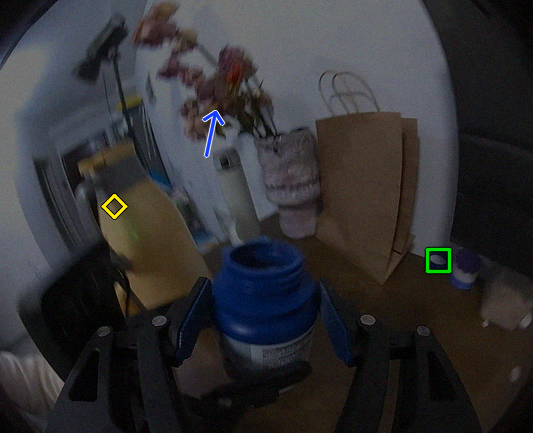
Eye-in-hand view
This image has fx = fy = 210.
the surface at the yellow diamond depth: 20.5 cm
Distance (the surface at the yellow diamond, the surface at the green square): 50.9 cm
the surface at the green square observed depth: 26.4 cm
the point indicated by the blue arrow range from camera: 31.9 cm
